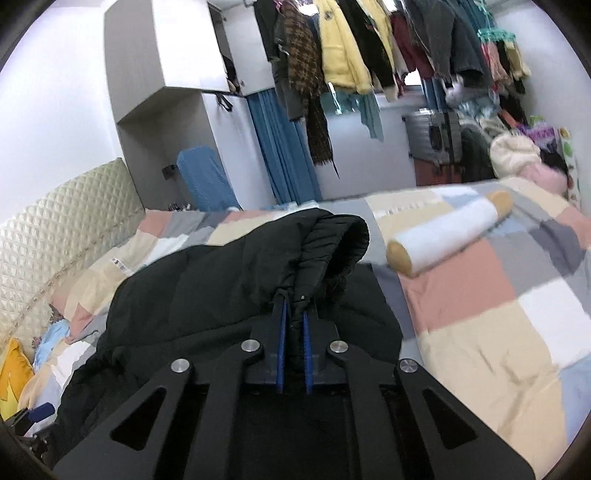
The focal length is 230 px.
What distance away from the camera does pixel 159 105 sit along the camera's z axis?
1031 mm

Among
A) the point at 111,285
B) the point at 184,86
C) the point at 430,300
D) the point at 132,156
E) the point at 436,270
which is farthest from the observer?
the point at 132,156

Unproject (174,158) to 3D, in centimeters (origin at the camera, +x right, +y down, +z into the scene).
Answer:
(-83.2, -59.6, 137.4)

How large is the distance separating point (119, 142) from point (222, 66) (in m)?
0.950

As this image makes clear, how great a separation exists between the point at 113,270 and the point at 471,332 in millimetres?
1002

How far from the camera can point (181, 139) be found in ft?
4.247

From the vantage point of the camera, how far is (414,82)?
145.4 centimetres

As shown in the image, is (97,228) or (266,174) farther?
(266,174)

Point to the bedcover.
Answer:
[491,314]

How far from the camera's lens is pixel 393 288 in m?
0.353

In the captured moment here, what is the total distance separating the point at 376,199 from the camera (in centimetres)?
72.0

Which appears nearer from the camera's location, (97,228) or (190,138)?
(97,228)

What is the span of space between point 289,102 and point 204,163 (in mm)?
707

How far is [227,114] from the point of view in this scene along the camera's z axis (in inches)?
55.05

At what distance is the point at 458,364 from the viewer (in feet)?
0.653

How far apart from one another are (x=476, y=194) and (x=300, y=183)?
1656 mm

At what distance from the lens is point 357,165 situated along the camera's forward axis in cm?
200.6

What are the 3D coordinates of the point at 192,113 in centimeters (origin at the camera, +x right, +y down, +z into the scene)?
(-64.7, -84.0, 118.9)
